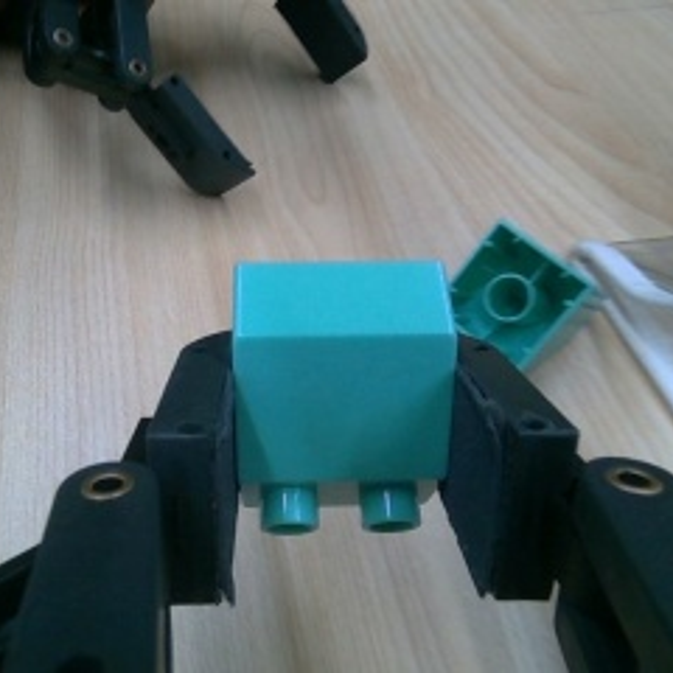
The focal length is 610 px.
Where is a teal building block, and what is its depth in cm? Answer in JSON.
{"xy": [340, 323], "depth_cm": 8.9}
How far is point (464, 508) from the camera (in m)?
0.085
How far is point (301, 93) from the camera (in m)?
0.259
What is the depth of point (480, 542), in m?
0.079
